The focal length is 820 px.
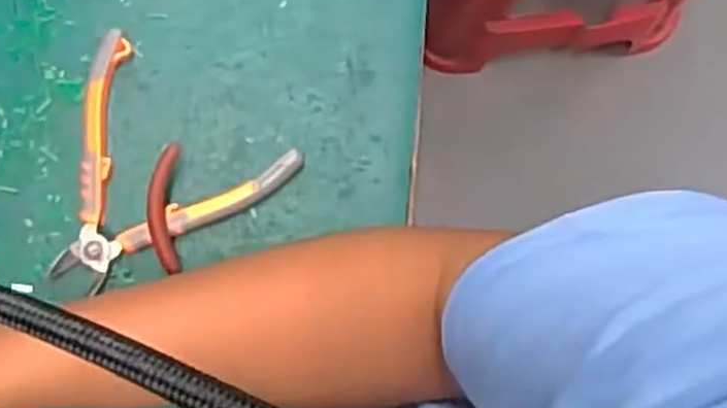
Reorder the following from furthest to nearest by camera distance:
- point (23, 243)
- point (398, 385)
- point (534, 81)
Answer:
point (534, 81), point (23, 243), point (398, 385)

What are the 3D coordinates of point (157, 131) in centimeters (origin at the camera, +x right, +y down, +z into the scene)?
(-12.3, -4.3, 47.7)

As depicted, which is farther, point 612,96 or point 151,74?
point 612,96

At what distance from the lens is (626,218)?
35.6 cm

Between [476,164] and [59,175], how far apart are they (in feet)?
2.618

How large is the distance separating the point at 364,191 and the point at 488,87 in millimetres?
745

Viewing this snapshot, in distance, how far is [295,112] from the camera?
48.6cm

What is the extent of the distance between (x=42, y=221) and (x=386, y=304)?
210mm

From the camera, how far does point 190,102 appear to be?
1.581 ft

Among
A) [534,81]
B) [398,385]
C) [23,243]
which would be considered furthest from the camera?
[534,81]

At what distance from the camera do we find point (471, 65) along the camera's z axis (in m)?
1.197

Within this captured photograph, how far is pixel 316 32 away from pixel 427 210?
681 mm

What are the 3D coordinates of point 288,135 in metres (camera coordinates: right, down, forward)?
(-0.045, -0.041, 0.483)

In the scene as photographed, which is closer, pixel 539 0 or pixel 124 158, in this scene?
pixel 124 158

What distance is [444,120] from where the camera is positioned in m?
1.165

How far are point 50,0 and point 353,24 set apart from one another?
185 mm

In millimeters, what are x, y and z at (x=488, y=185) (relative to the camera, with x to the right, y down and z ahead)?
(177, -26, 1196)

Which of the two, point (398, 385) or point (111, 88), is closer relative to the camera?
point (398, 385)

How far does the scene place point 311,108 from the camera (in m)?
0.487

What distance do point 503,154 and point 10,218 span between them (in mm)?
854

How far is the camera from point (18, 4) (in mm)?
473

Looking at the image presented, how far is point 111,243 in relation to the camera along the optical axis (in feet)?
1.512

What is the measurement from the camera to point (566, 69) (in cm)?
122.6
